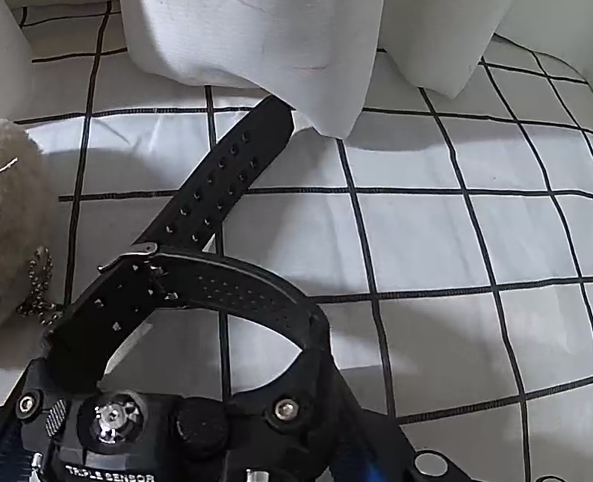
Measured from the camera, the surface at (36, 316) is 4.7 inches away.
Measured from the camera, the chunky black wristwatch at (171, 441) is 2.9 inches away.
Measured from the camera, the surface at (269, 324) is 4.8 inches away.
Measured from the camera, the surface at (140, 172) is 5.9 inches away.
